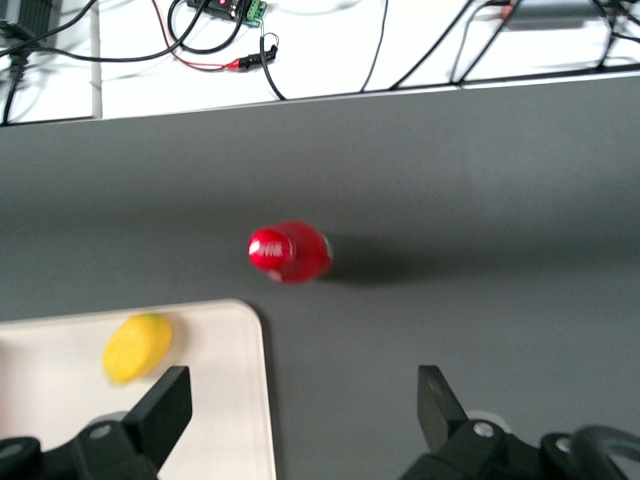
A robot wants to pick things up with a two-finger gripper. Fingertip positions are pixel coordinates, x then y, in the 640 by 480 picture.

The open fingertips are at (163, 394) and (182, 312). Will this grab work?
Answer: No

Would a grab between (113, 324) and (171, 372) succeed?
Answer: Yes

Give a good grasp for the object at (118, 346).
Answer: [[128, 308], [156, 382]]

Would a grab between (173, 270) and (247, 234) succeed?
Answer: No

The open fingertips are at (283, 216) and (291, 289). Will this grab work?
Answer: Yes

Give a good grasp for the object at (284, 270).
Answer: [[263, 198], [307, 304]]

